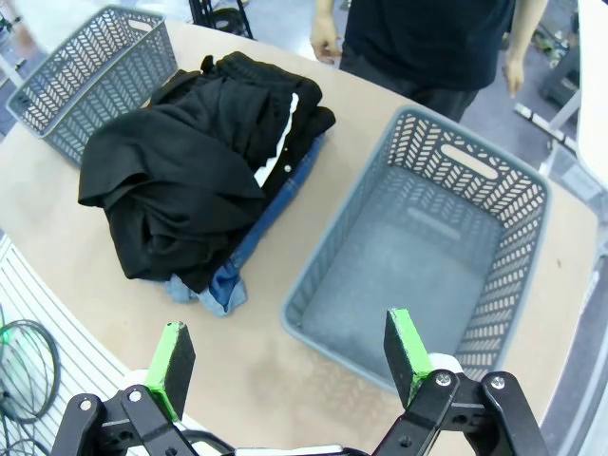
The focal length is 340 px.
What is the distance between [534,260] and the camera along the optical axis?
1.045 ft

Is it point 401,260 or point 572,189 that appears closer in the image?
point 401,260

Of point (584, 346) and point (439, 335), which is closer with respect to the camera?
point (439, 335)

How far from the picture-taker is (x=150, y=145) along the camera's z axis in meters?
0.368

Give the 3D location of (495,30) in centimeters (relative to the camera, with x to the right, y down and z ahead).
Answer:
(36.3, -39.0, 50.1)

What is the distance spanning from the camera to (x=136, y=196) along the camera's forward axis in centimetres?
34.8

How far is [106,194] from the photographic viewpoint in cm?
35.0

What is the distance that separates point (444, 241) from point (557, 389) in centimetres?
134.6

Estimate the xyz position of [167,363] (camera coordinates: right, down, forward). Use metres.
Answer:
(-0.047, 0.043, 0.106)

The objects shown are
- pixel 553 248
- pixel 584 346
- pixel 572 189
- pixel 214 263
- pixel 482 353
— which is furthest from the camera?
pixel 572 189

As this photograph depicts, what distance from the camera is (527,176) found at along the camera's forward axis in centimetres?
36.3

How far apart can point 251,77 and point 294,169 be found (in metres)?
0.135

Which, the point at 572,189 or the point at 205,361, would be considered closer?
the point at 205,361

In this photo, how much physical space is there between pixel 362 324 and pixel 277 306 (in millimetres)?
111

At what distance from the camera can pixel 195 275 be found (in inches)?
15.30

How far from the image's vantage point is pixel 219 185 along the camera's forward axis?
357mm

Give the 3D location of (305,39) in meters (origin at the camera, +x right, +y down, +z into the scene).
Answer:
(0.008, -1.152, 1.800)

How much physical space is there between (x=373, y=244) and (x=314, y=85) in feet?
0.794

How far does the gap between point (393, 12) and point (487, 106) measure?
4.546 ft

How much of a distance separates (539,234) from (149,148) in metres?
0.460

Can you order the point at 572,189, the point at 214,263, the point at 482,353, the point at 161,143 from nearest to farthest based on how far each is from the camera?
the point at 482,353 → the point at 161,143 → the point at 214,263 → the point at 572,189

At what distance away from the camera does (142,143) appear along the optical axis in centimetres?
37.0

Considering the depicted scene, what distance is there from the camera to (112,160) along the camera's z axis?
0.354m
